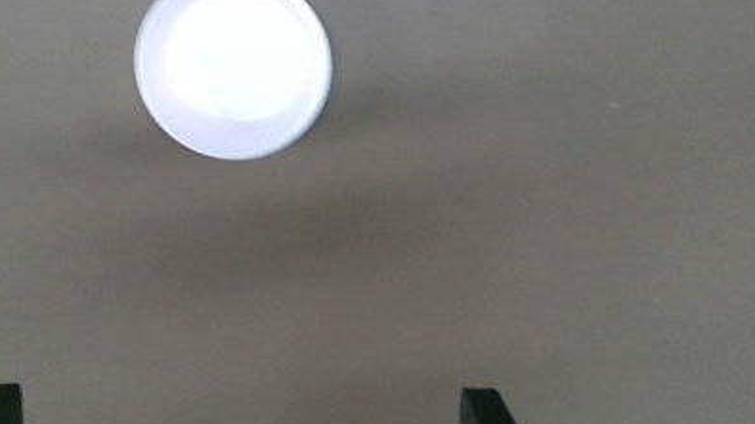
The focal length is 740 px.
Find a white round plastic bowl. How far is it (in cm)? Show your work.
Location: (232, 48)
Endpoints: (136, 53), (330, 75)
Size in the image = sqrt((330 - 136)**2 + (75 - 53)**2) = 195 px
Actual size ~ 12.7 cm
Distance = focal length * actual size / size in the image = 740 * 12.7 / 195 = 48.2 cm
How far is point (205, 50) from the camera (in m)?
0.497
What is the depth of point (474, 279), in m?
0.531
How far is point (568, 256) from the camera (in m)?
0.527
